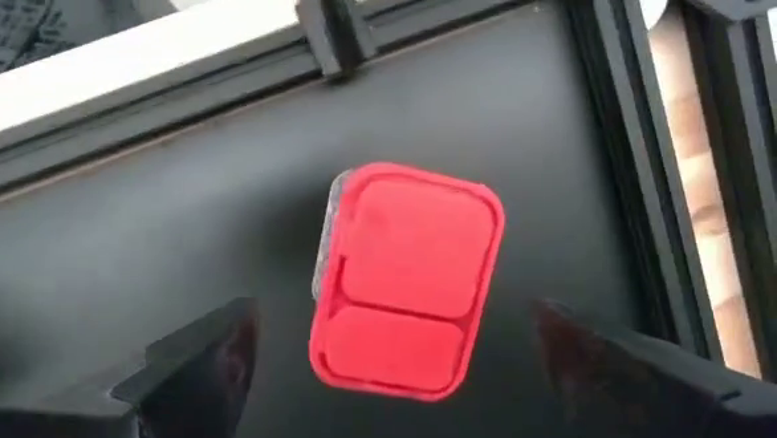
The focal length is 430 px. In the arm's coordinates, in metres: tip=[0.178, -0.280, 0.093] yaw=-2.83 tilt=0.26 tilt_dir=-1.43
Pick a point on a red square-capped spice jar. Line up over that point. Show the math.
Red square-capped spice jar: pixel (419, 223)
Going straight down, the gripper lands at: (393, 301)
Error right in the image ≈ 0.007 m
Error up in the image ≈ 0.023 m
Image right, in the arm's axes = (cos(yaw), sin(yaw)) = (cos(-2.83), sin(-2.83)) = (-0.952, -0.307)
Image up, in the arm's axes = (-sin(yaw), cos(yaw)) = (0.307, -0.952)
Move = error right · image right + error up · image up = 0.007 · (-0.952, -0.307) + 0.023 · (0.307, -0.952) = (0.000, -0.024) m
Target = tip + move = (0.178, -0.280) + (0.000, -0.024) = (0.178, -0.304) m
Distance to move = √(0.000² + (-0.024)²) = 0.024 m
Lined up before moving (within 0.02 m)? 0.024 ≥ 0.02, so no
